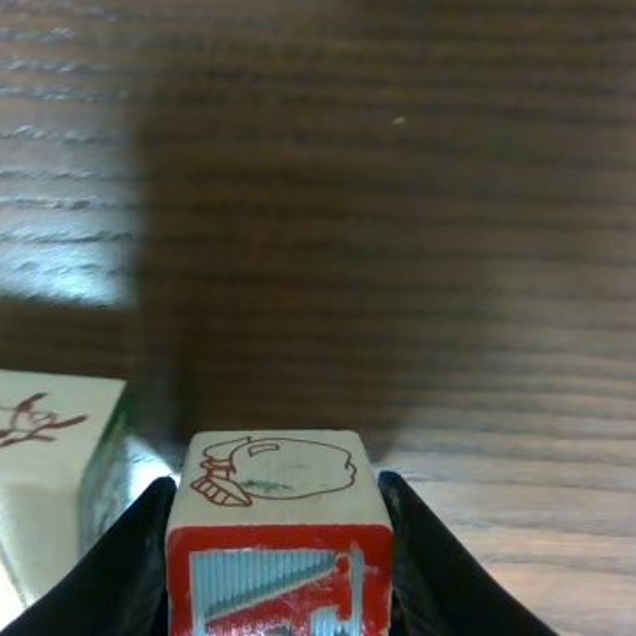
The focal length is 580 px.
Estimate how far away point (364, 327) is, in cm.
9.7
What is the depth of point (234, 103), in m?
0.09
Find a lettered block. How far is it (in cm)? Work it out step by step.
Pixel: (280, 523)
Edge pixels: (168, 533), (391, 533)
Apparent size = 391 - 168 = 223 px
Actual size ~ 2.8 cm
Distance from the camera = focal length * actual size / apparent size = 580 * 2.8 / 223 = 7.3 cm
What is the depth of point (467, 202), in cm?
9.0
